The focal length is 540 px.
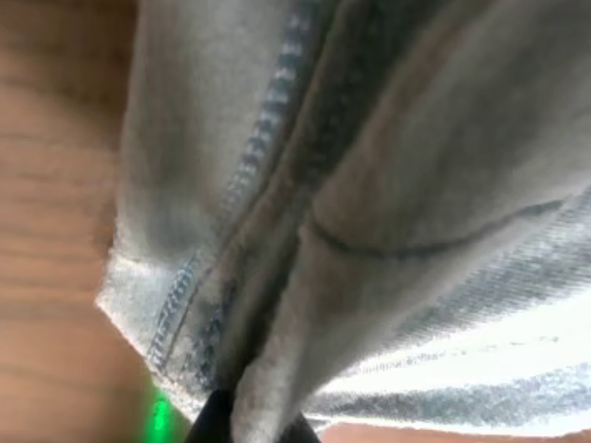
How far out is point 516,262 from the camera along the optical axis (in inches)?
3.12

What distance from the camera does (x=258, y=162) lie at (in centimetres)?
6.3

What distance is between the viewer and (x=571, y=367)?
0.109m

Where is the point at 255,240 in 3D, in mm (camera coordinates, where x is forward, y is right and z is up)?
(72, -6, -3)

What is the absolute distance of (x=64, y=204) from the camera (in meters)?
0.071

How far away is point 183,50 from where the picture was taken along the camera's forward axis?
0.051 metres

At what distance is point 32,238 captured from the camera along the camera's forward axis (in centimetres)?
7.8

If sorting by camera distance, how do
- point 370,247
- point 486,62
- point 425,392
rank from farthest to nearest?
point 425,392 → point 370,247 → point 486,62

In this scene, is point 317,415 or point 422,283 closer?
point 422,283

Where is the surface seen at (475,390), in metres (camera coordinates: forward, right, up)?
(0.116, 0.037, -0.035)

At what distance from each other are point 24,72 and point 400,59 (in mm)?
37

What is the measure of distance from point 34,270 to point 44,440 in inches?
5.44

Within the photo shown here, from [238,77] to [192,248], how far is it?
0.030 metres

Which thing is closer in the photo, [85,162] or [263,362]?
[85,162]

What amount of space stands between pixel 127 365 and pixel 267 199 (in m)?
0.077

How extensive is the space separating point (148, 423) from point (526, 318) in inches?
4.92

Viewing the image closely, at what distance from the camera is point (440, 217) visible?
0.068m

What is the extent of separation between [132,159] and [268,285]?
0.027 m

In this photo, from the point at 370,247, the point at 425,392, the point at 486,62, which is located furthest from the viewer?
the point at 425,392

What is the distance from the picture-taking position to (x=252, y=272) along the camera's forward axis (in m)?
0.077

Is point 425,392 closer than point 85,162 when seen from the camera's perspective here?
No

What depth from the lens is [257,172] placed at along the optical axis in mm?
64

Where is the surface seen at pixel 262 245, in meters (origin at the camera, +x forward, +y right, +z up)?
(0.073, -0.005, -0.003)
